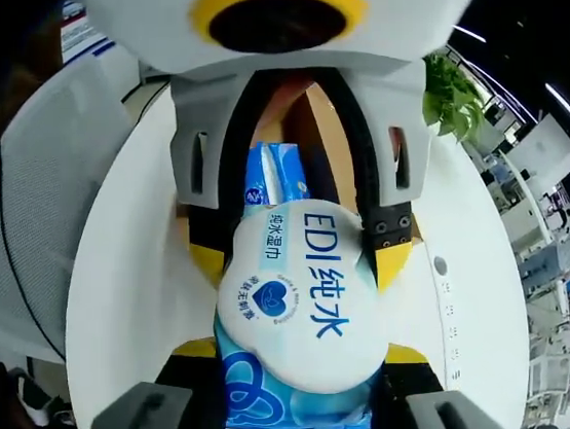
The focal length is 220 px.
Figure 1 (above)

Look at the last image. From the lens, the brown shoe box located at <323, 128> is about 0.285 metres away.
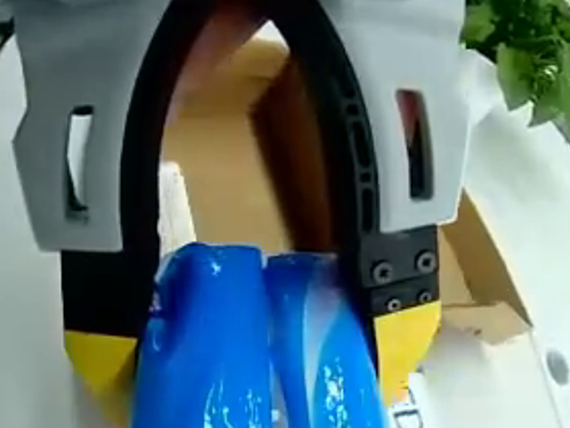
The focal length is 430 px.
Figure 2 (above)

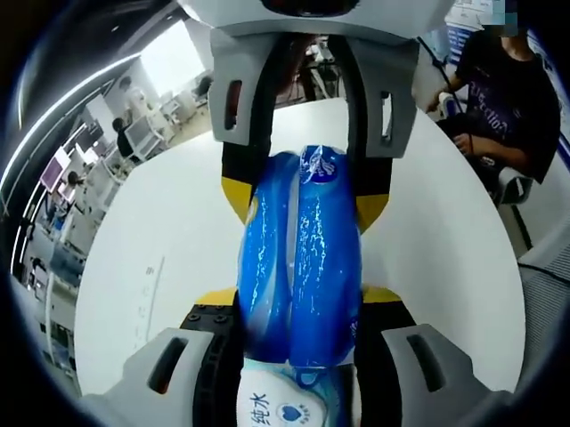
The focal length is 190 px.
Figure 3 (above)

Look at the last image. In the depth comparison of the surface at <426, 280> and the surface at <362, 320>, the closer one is the surface at <362, 320>.
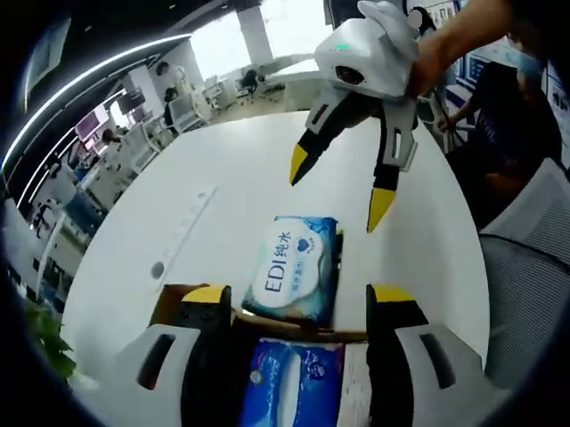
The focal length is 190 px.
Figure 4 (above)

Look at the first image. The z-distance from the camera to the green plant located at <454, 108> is 0.374 metres.
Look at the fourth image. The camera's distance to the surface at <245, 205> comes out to 0.375 metres.
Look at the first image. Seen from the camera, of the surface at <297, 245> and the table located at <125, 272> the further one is the table located at <125, 272>.
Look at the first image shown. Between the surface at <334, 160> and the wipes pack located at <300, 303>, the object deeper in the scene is the surface at <334, 160>.
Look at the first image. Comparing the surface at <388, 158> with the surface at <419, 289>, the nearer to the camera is the surface at <388, 158>.
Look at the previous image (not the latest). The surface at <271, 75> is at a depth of 0.075 metres.
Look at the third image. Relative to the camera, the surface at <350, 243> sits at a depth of 0.089 metres.
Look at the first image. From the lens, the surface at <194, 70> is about 0.061 metres away.
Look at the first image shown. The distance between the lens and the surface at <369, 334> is 0.071 metres.
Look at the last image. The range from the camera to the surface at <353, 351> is 0.127 metres.
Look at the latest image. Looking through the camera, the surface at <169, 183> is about 0.522 metres away.
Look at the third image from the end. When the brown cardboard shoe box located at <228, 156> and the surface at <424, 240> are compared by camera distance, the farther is the brown cardboard shoe box located at <228, 156>.
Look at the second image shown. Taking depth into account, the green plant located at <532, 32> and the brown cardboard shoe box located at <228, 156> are 0.470 metres apart.
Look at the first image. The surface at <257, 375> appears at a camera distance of 0.064 metres.
